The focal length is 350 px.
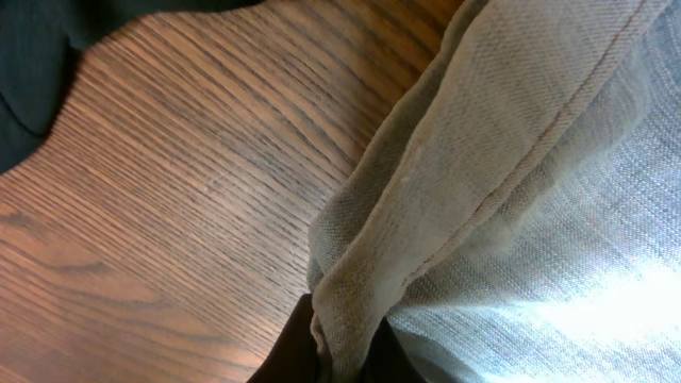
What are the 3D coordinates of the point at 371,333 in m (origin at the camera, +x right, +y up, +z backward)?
(0.006, -0.029, -0.072)

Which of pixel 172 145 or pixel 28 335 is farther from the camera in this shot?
pixel 28 335

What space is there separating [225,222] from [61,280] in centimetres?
9.6

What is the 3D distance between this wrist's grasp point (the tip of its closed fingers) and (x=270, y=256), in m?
0.047

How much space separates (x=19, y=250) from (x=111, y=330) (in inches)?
2.13

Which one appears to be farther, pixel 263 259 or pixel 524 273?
pixel 263 259

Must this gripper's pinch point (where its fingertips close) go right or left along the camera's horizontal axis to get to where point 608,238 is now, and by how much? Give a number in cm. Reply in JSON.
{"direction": "right", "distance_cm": 7.7}

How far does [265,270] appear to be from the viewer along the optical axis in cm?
13.6

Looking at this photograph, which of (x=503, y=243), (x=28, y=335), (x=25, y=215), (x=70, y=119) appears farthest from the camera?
(x=28, y=335)

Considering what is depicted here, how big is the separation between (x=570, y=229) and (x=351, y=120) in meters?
0.071

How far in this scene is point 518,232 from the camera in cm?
10.0

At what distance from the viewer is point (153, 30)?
10.4 cm

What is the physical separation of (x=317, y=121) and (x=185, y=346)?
12.9 centimetres

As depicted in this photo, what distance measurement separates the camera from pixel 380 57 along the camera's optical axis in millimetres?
97

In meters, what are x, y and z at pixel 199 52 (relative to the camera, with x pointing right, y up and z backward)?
(-0.043, 0.043, -0.105)

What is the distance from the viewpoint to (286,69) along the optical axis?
0.337 ft

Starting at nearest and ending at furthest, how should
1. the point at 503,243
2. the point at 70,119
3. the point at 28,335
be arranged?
the point at 503,243 → the point at 70,119 → the point at 28,335

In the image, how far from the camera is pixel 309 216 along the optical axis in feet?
0.401

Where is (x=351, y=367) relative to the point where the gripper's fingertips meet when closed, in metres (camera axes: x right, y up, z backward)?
(0.003, -0.002, 0.024)

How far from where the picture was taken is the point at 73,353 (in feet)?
0.594

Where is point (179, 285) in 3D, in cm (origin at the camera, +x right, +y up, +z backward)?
(-7.0, -4.0, -14.7)

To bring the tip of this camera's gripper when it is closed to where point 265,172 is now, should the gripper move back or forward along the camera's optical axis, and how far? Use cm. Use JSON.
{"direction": "forward", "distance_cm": 2.3}

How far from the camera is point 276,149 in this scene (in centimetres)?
11.4

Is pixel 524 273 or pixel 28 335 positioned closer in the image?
pixel 524 273

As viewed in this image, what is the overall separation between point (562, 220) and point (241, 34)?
10.7 cm

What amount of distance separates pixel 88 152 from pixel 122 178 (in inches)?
0.58

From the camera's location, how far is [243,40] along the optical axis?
0.101 meters
